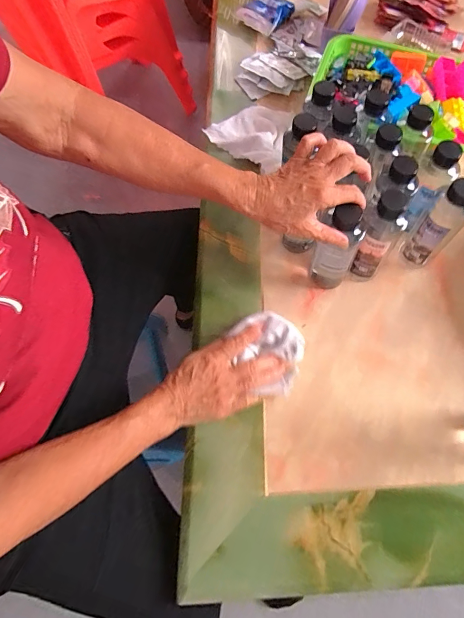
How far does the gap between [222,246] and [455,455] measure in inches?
16.65

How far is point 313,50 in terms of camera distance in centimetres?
70.3

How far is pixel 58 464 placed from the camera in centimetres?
37.6

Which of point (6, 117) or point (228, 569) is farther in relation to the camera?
point (228, 569)

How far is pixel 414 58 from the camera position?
0.58m

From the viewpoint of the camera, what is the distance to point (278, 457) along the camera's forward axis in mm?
491

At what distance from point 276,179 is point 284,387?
0.26 m

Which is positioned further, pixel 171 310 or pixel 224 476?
pixel 171 310

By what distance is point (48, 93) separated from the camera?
0.31 metres

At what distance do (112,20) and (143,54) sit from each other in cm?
13.1

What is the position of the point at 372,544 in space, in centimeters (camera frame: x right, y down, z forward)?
(16.3, 25.9, 45.2)

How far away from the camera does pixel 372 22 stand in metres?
0.73

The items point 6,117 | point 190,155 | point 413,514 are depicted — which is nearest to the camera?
point 6,117

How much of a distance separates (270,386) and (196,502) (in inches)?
6.01

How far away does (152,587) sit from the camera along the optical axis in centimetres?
49.4

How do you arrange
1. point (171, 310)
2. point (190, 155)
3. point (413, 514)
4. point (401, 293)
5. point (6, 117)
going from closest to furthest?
point (6, 117)
point (190, 155)
point (413, 514)
point (401, 293)
point (171, 310)

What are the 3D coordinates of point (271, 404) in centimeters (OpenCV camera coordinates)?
(5.6, 11.8, 51.3)

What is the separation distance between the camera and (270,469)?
0.49m

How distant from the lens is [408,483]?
1.521 ft

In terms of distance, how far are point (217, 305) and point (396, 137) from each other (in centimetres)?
33.2

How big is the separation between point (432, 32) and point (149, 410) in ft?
2.98

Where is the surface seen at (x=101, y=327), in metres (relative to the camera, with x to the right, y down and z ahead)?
(-0.163, 0.017, 0.527)
